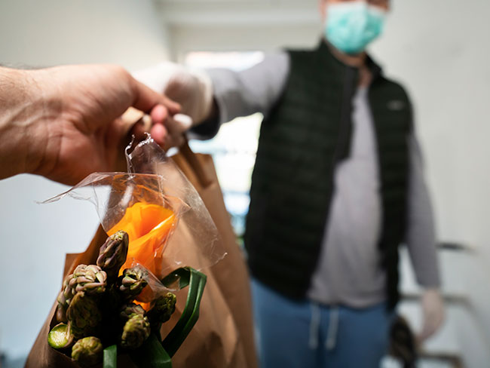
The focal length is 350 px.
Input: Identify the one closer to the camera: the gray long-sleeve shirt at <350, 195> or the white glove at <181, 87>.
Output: The white glove
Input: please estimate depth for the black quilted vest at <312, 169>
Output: Approximately 86 centimeters
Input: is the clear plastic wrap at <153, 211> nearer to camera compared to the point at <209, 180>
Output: Yes
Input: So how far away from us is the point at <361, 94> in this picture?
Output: Approximately 92 centimeters
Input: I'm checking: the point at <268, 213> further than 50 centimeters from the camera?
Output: Yes
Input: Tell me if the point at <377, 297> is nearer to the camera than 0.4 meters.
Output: No
